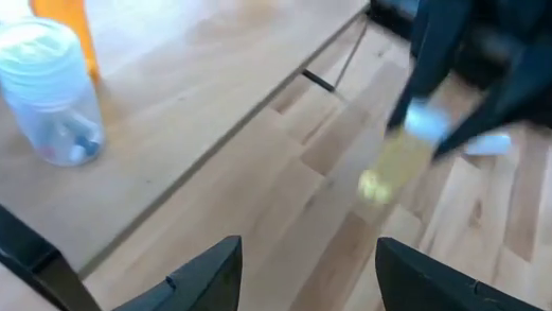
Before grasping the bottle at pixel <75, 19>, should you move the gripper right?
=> No
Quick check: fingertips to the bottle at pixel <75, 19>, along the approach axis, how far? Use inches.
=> Estimated 3.7 in.
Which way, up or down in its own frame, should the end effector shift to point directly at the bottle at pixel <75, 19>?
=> It's up.
